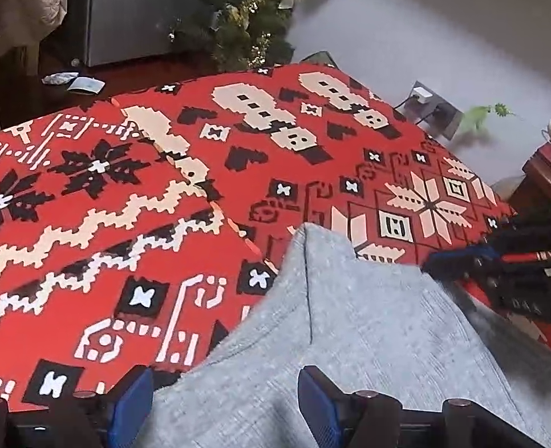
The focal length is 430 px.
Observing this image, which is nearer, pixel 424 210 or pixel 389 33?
pixel 424 210

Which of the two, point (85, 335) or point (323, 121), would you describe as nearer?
point (85, 335)

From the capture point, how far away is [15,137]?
1.021 feet

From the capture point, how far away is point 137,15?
131.9cm

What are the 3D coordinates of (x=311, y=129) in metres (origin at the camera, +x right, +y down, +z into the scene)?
(0.038, -0.097, 0.427)

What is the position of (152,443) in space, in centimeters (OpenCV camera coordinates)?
(-5.6, 10.1, 17.2)

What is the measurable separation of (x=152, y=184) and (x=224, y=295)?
110mm

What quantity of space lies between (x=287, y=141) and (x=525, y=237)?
0.229 m

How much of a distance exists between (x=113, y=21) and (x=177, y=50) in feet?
0.958

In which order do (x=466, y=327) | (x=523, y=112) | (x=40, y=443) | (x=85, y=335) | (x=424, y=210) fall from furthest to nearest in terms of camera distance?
(x=523, y=112)
(x=424, y=210)
(x=466, y=327)
(x=85, y=335)
(x=40, y=443)

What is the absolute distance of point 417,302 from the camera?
0.292 meters

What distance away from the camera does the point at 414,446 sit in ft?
0.300

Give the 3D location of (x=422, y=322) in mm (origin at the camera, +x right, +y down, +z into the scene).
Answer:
(104, 65, 277)

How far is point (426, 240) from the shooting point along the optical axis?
1.167 feet

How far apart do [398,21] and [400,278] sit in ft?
3.542

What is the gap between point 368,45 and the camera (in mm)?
1233

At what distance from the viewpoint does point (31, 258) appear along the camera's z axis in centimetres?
23.6

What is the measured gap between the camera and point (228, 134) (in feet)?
1.257

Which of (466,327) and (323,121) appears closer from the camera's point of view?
(466,327)

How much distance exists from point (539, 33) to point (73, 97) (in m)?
1.370

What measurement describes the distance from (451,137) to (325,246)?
1008mm

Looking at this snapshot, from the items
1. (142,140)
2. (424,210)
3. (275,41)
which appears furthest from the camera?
(275,41)

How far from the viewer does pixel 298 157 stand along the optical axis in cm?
38.6
